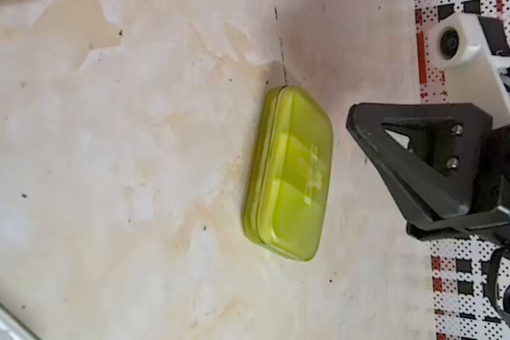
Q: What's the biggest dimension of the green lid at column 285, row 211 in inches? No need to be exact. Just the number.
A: 4
